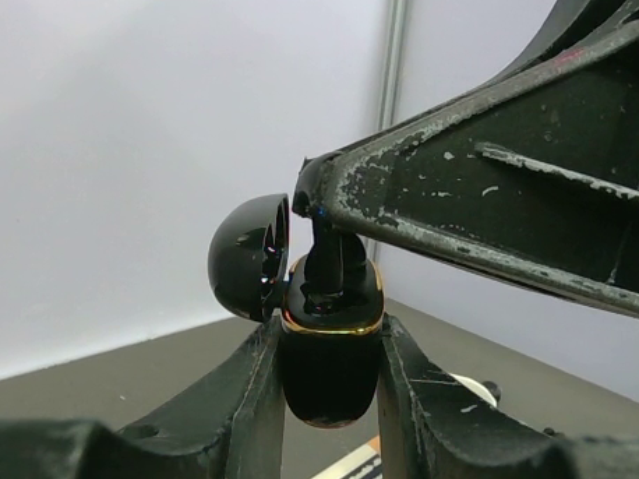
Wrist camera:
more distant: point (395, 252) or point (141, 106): Point (395, 252).
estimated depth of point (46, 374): 679 mm.
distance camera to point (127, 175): 749 mm.
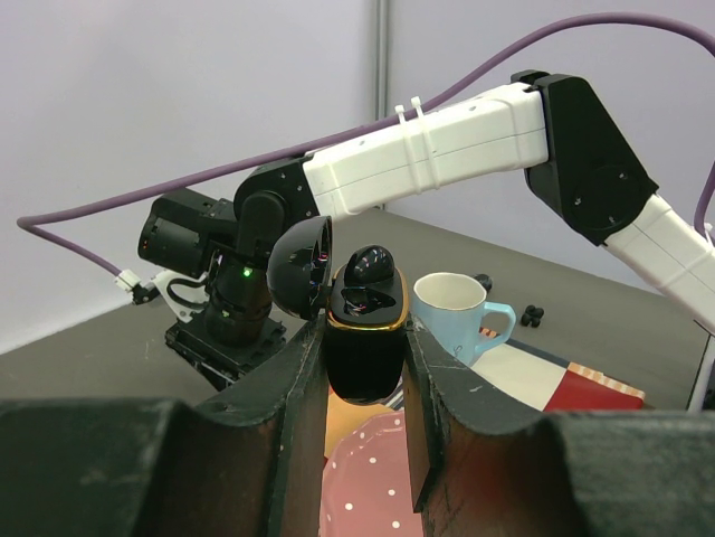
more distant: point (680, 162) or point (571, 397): Point (680, 162).
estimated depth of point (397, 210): 1106 mm.
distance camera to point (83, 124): 603 mm.
